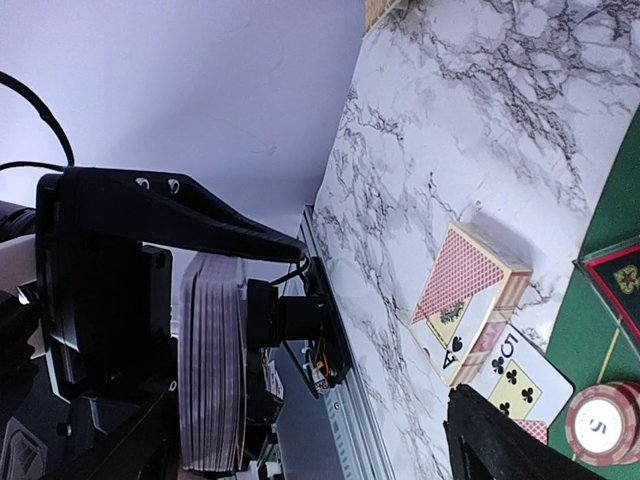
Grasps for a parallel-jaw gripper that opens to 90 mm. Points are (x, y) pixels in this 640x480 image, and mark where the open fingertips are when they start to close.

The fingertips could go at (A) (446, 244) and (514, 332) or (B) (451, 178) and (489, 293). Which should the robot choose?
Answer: A

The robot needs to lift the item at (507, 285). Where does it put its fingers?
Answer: [[462, 217], [506, 341]]

